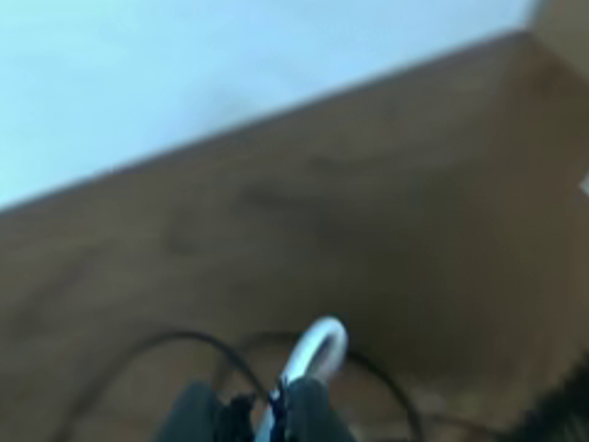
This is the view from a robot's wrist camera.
Compare the depth of the point at <381, 114> and the point at <489, 416>; which is closer to the camera?
Answer: The point at <489, 416> is nearer.
Compare the point at <526, 325> with the point at <474, 8>: which one is closer to the camera?
Answer: the point at <526, 325>
Is the point at <285, 197> out past 110 cm from the camera?
Answer: No.
what's the real distance the point at <13, 330> to the point at <489, 416>
Answer: About 34.4 cm.
How far into the scene is the point at <28, 394>, counting from the camera?
Answer: I'd say 52.7 cm.
